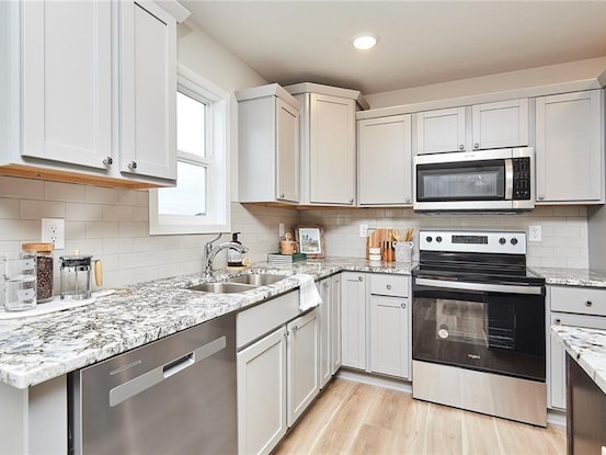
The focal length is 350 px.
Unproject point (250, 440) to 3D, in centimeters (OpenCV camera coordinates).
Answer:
(-24, 97, 160)

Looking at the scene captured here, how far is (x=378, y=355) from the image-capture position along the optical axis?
2.65 metres

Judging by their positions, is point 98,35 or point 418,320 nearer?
point 98,35

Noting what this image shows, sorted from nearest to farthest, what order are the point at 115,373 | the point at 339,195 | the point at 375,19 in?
the point at 115,373 < the point at 375,19 < the point at 339,195

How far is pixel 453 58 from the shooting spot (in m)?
2.68

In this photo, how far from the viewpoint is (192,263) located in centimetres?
220

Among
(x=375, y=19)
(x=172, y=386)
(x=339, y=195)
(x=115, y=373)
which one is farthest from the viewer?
(x=339, y=195)

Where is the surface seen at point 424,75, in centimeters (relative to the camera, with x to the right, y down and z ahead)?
(103, -129, 298)

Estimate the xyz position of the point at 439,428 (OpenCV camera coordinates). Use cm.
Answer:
(84, 123, 217)

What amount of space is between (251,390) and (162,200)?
1222mm

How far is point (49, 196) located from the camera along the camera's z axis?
1.43m

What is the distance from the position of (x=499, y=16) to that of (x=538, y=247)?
1.71 m

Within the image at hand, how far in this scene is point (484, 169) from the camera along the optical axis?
2.60 meters

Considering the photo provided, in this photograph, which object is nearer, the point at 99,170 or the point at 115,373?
the point at 115,373

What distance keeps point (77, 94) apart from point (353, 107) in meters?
2.26

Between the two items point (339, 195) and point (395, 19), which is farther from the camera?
point (339, 195)

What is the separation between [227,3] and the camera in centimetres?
200

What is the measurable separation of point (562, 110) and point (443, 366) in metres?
1.97

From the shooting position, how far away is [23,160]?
1.09 meters

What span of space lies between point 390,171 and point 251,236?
50.8 inches

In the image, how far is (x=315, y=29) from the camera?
226 centimetres

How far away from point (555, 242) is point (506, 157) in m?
0.82

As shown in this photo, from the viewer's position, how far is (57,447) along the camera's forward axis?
2.89ft
